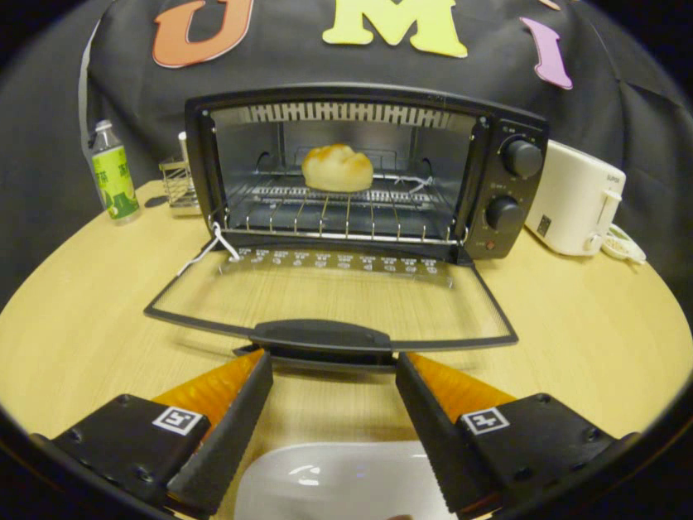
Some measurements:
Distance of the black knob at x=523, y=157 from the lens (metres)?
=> Around 0.176 metres
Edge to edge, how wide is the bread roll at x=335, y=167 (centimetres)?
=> Around 6.9 centimetres
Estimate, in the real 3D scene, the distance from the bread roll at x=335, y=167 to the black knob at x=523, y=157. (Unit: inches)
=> Around 6.8 inches
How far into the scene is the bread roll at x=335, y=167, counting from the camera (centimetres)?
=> Around 23.9 centimetres
